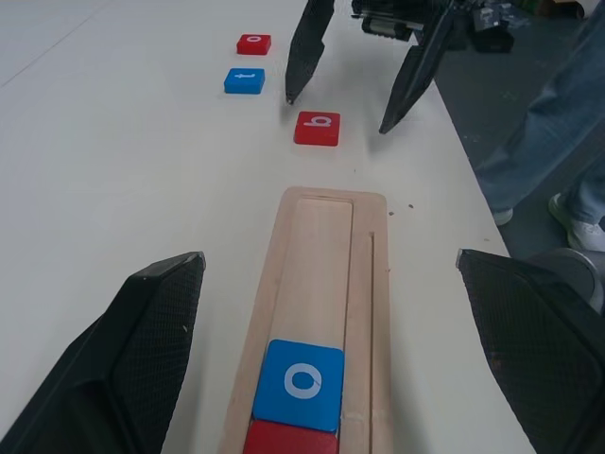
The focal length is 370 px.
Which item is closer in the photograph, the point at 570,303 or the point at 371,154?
the point at 570,303

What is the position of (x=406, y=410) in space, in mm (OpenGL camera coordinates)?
(37, -65, -131)

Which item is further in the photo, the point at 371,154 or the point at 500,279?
the point at 371,154

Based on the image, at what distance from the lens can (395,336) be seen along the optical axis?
0.151 m

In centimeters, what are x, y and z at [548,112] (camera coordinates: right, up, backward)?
(57.0, 27.3, -84.5)

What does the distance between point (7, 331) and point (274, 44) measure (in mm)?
334

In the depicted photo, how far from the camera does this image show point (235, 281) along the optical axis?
0.563 ft

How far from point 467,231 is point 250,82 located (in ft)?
0.665

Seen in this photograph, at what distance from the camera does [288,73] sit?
0.258 m

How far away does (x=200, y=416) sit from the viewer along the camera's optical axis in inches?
5.15

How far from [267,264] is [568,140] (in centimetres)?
96.2

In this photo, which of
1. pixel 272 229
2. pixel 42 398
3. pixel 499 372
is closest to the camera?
pixel 42 398

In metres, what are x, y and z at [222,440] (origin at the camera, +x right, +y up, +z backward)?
(-0.026, -0.070, -0.122)

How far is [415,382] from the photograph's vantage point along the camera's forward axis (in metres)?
0.138

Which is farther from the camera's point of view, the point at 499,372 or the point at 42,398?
the point at 499,372

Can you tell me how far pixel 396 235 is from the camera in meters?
0.190

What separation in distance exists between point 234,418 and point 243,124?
201 mm

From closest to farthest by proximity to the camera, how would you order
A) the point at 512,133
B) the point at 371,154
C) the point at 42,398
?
the point at 42,398
the point at 371,154
the point at 512,133

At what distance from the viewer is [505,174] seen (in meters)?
0.979

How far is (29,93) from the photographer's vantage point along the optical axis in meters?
0.312

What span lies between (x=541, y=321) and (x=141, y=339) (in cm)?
7.4

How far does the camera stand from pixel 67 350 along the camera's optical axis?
2.43 inches

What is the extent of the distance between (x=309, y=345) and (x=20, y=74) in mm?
384
